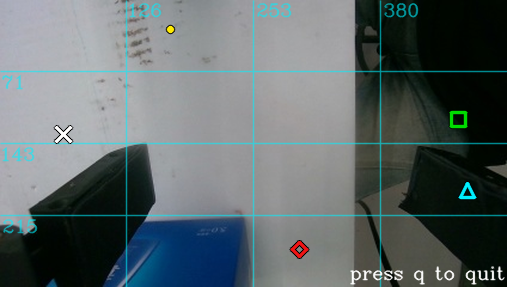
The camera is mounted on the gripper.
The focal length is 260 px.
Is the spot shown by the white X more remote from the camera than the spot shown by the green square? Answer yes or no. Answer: no
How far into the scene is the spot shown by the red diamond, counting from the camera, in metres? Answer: 0.339 meters
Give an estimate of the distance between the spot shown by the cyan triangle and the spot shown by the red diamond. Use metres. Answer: 0.299 meters
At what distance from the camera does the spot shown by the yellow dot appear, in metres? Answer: 0.282 meters
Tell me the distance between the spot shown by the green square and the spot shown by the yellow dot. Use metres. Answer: 0.402 meters
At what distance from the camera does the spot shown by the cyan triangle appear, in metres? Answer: 0.068 meters
